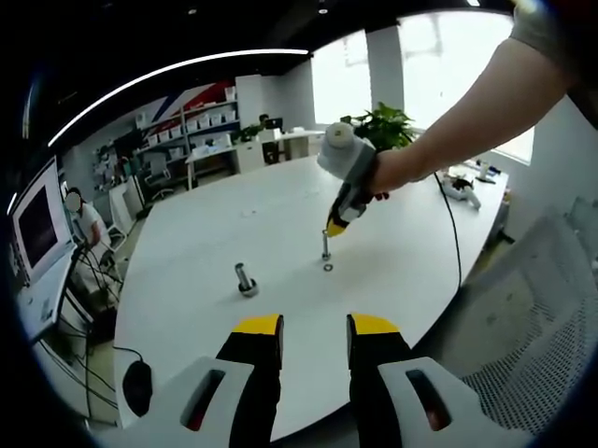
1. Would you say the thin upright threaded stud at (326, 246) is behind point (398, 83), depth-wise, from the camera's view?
nope
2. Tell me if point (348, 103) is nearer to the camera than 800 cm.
yep
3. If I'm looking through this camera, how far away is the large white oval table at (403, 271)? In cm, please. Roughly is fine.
The camera is 37 cm from the large white oval table at (403, 271).
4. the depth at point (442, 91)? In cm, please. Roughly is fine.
The camera is 153 cm from point (442, 91).
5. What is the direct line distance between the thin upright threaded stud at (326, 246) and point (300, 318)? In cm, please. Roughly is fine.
Roughly 16 cm.
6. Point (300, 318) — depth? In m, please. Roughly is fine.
Approximately 0.30 m.
